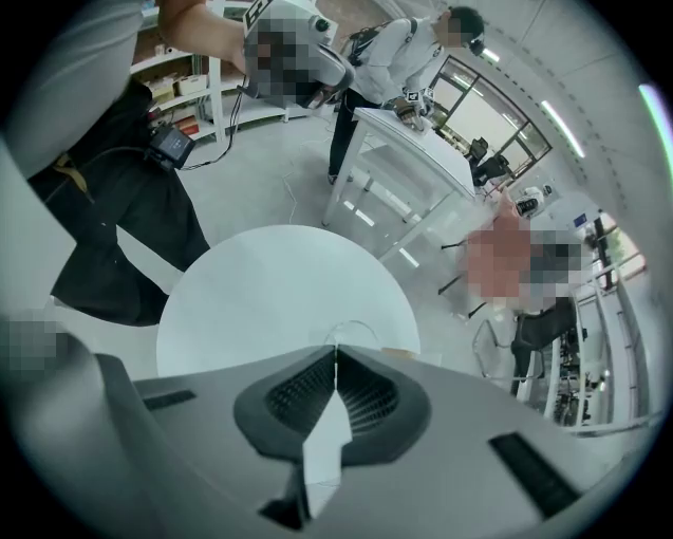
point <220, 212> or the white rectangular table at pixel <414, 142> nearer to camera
That's the white rectangular table at pixel <414, 142>.
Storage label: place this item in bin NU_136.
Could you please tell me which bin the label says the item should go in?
Bin NU_136
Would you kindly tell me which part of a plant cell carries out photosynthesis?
The chloroplast
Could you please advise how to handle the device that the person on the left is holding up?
Grip it firmly and keep its trailing cable clear so that it doesn't snag or get dropped.
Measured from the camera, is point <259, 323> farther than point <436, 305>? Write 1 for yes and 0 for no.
0
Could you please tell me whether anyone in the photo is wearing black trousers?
Yes, someone is.
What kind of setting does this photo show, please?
It shows a bright indoor workspace or lab with shelves, tables and a shiny pale floor.
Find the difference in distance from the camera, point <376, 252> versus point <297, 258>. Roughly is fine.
Depth difference is 90 cm.
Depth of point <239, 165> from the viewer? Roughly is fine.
That's 119 cm.
